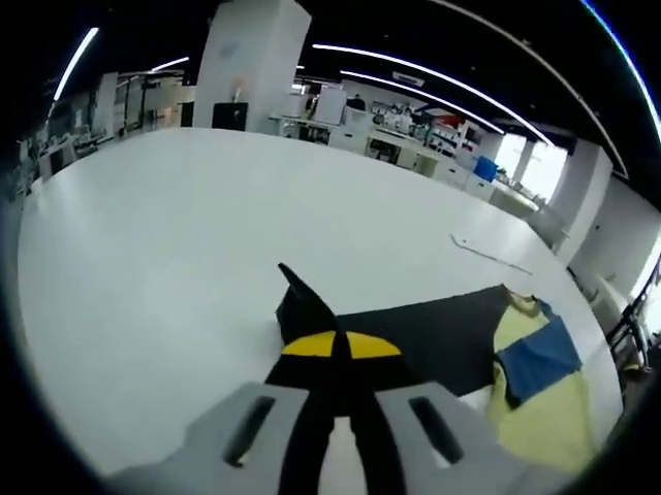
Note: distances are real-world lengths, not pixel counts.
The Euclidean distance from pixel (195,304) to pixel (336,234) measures 0.245 m.
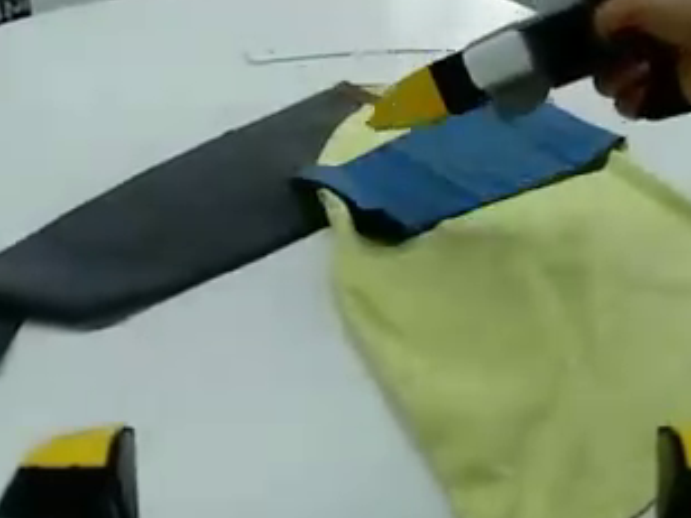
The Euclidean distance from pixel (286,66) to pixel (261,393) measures 0.426 m.
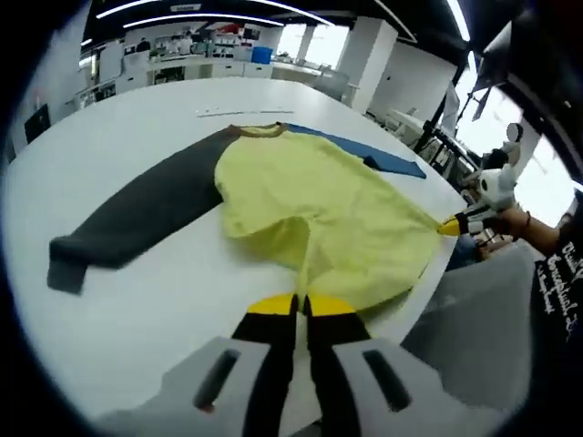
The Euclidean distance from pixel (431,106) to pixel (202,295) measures 5.215 m.
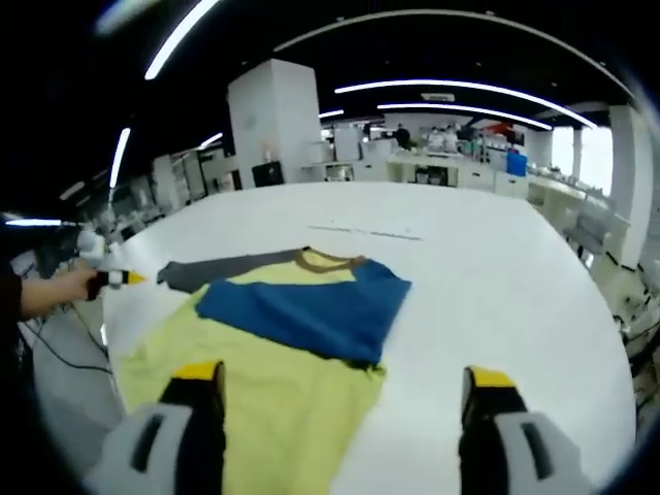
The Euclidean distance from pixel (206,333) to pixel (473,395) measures 0.310 m.
